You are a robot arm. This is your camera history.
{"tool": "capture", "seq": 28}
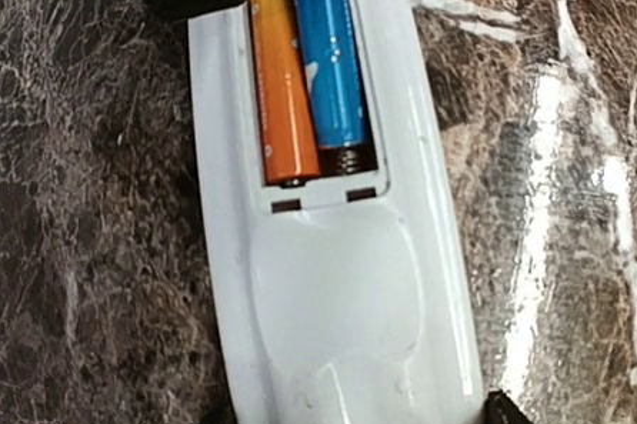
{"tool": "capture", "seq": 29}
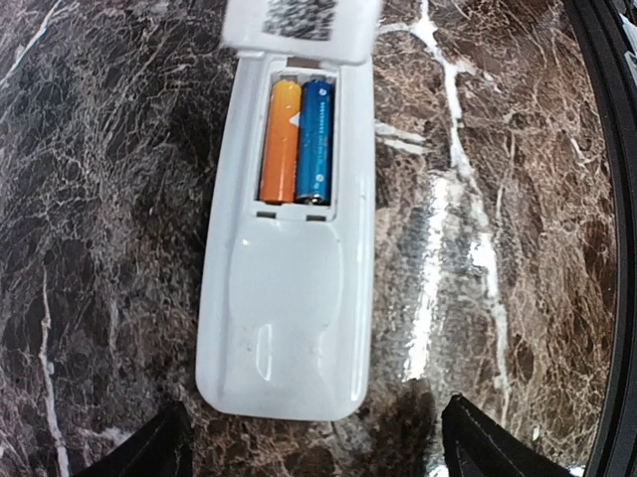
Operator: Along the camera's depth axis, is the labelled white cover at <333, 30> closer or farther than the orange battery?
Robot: closer
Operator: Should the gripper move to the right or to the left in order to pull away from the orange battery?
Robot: right
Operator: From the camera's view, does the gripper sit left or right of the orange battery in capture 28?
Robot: right
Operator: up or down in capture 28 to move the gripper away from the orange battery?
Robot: down
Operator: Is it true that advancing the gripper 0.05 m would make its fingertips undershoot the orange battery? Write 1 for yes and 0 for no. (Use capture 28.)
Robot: 0
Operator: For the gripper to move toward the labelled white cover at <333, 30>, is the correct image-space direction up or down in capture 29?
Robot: up
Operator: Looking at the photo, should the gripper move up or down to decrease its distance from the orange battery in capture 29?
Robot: up
